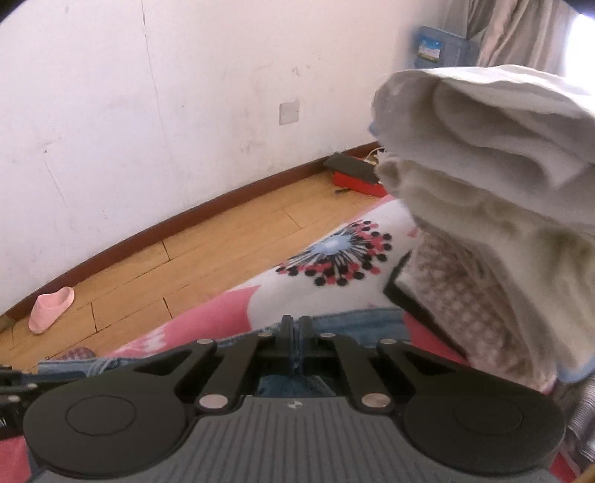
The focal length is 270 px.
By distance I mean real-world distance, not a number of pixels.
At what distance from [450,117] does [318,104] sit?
3.376 ft

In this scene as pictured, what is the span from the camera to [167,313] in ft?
2.428

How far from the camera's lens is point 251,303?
22.5 cm

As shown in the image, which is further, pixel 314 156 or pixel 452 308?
pixel 314 156

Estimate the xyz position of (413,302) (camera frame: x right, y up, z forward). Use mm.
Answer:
(100, -41, 221)

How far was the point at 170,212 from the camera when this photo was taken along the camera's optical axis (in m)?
0.931

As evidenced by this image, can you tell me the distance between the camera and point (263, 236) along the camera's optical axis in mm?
937

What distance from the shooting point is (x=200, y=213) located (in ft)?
3.198

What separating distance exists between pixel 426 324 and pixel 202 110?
2.780 ft

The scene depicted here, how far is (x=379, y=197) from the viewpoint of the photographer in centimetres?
107.5

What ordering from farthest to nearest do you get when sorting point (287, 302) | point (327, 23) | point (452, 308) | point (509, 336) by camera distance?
point (327, 23), point (287, 302), point (452, 308), point (509, 336)

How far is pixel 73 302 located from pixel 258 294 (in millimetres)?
925

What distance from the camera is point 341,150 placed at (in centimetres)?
118.9

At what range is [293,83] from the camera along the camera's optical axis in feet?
2.785

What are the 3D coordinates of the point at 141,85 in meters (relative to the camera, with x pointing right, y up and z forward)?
(-0.433, 0.478, 0.592)

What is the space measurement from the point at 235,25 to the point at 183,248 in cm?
75.1

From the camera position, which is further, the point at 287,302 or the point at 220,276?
the point at 220,276

